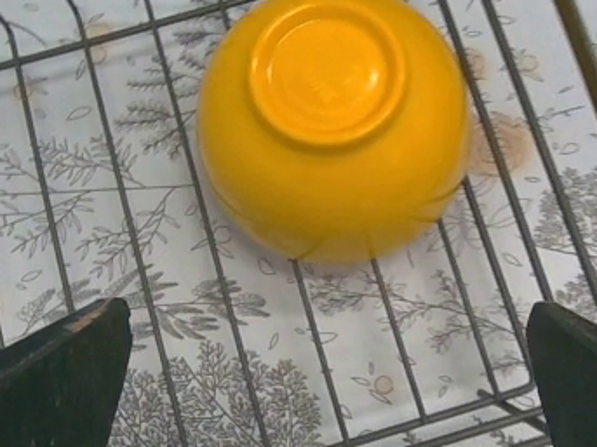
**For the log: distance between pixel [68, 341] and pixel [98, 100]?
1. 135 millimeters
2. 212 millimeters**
2

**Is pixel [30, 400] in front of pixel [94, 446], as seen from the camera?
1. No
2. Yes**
2

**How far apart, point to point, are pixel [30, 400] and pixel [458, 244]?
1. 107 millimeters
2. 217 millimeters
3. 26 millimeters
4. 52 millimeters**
2

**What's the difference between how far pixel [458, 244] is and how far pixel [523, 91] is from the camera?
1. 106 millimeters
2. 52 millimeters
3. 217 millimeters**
2

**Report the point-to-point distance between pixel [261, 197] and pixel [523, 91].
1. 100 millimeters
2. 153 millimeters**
1

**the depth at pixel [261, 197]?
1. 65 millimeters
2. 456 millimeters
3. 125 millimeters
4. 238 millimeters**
4

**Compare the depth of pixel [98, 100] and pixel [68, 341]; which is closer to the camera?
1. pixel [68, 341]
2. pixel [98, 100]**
1

